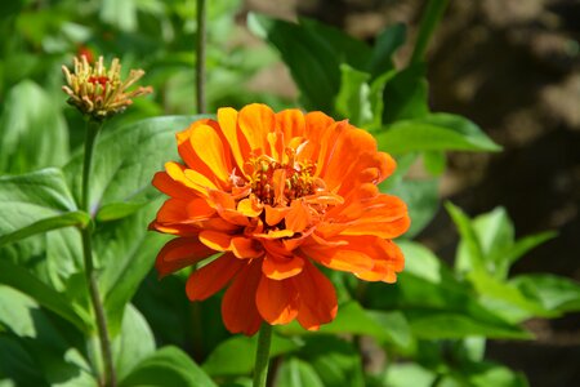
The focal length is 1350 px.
Prompt: How much jaw opening does the flower center require in cm? Digits only.
Response: 2.0

Prompt: Next: overall length of the spent flower head. Use cm. Digits only.
Response: 2.6

